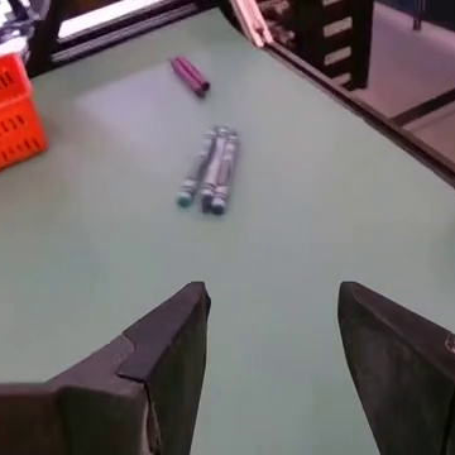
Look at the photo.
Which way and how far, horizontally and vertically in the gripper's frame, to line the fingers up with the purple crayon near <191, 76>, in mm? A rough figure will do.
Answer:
left by 55 and up by 63
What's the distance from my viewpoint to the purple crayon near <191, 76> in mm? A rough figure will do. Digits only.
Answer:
415
